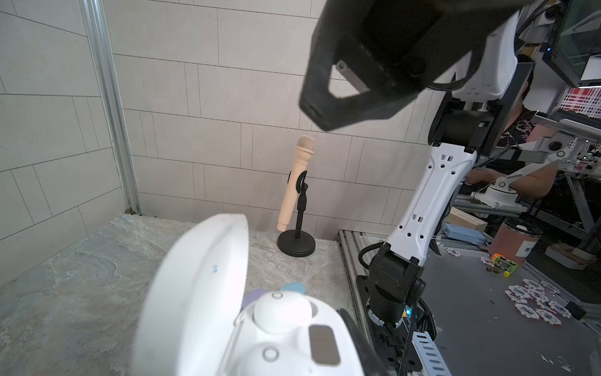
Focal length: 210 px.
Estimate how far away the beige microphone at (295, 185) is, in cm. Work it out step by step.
True span ≈ 23.4 cm
Opposite edges: (285, 230), (308, 136)
Apparent span = √((308 - 285)² + (230 - 136)²) = 97 px
Distance = focal length × true span / apparent span = 210 × 23.4 / 97 = 50.7 cm
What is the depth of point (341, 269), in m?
0.560
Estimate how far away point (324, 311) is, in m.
0.083
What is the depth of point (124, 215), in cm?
68.5
